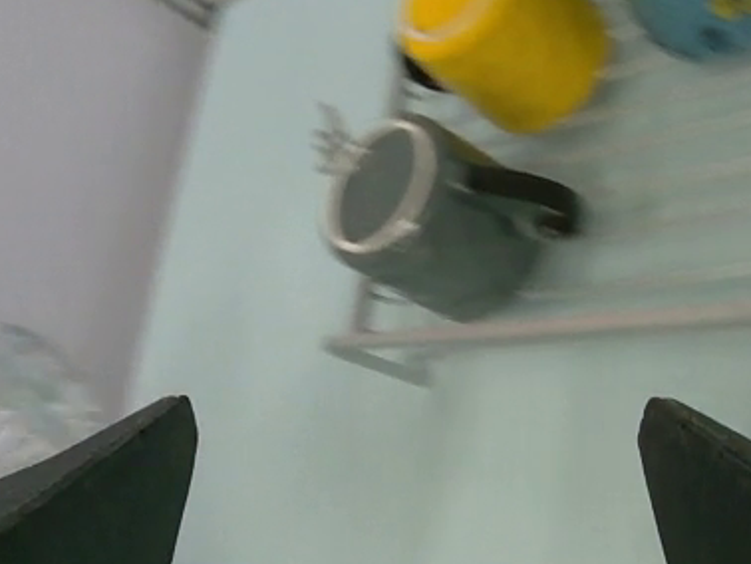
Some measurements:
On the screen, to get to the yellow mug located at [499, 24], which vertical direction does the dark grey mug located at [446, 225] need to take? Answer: up
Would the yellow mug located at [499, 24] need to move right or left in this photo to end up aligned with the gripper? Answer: left
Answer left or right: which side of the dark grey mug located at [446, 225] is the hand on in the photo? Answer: left
